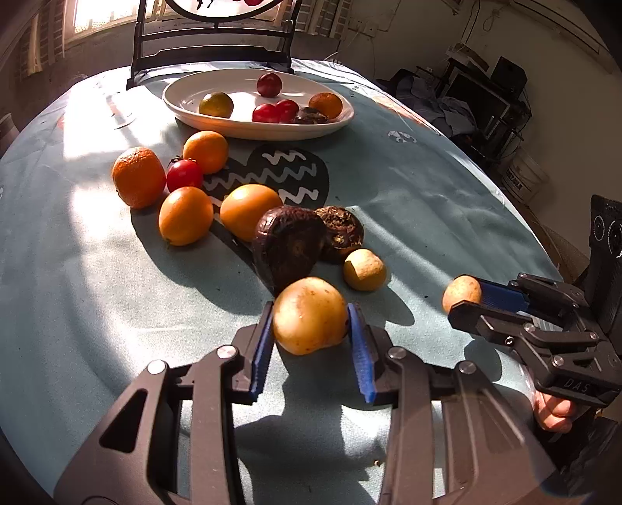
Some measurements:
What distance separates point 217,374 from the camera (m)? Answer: The camera is 0.065 m from point 217,374.
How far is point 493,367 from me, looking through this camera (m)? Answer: About 0.129 m.
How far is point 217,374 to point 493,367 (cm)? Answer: About 19.3 cm, straight-line.
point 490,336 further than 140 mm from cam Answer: No
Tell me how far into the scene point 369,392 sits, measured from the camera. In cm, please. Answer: It's about 6.6 cm away.
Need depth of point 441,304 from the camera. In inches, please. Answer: 6.5 in, roughly.
